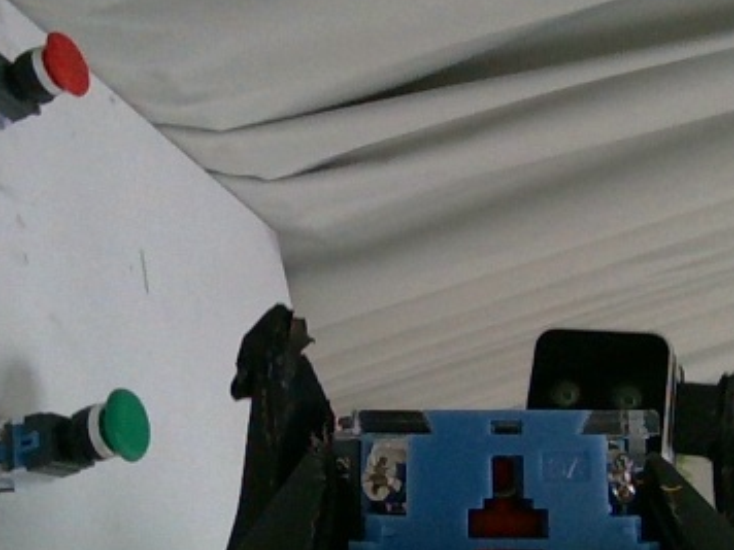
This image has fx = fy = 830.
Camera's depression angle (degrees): 11 deg
